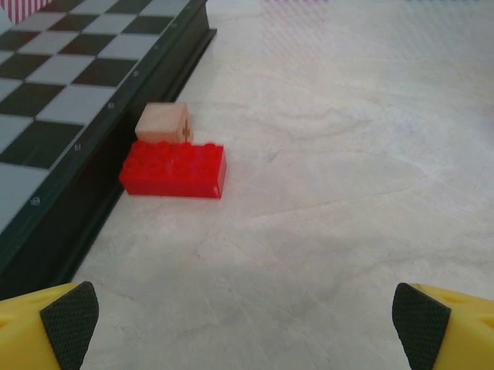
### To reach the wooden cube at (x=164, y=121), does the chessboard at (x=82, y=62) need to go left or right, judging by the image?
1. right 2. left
1. right

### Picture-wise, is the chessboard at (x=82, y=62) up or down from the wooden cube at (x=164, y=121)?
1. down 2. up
2. up

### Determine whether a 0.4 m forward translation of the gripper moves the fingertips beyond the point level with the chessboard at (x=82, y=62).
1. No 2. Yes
2. Yes

